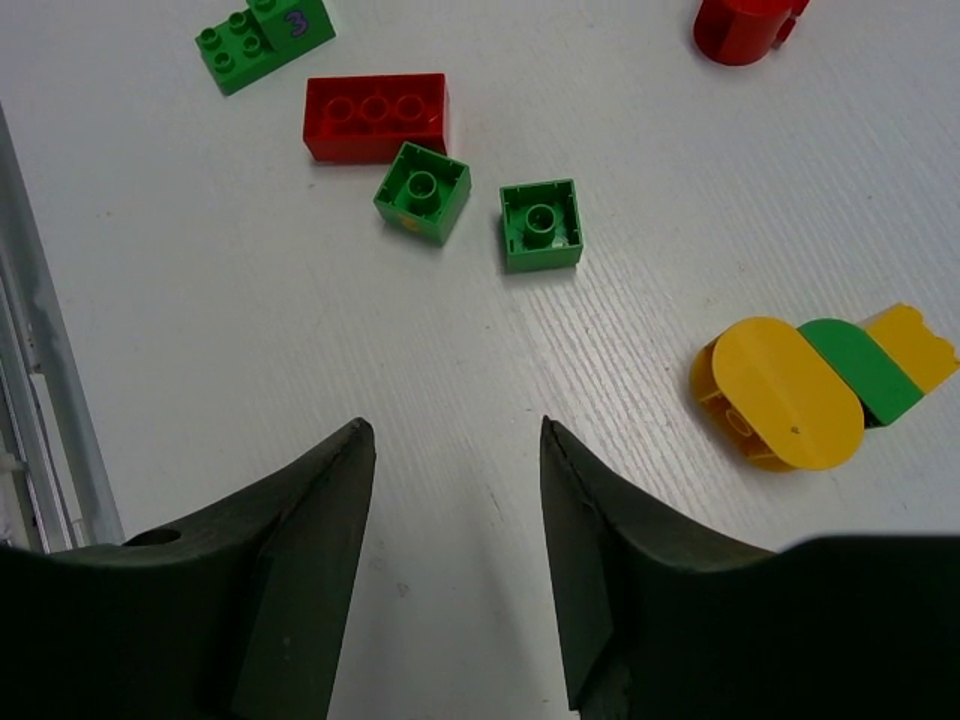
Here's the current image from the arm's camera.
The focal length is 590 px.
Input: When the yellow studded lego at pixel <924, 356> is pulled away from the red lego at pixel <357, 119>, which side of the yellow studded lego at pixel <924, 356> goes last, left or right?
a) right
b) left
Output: b
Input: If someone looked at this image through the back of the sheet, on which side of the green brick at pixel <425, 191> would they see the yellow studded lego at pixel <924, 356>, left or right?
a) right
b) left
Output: b
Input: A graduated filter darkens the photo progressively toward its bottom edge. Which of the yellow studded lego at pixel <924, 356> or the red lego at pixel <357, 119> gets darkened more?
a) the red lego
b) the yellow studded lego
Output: b
